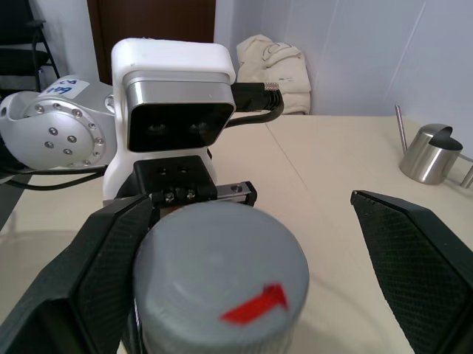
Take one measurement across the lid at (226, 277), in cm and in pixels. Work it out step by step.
Actual size: about 4.6 cm
Endpoints: (134, 277), (309, 277)
Apparent size = 309 - 134 = 175 px
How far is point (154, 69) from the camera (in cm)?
10.3
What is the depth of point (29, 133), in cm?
19.0
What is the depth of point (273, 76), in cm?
107.0
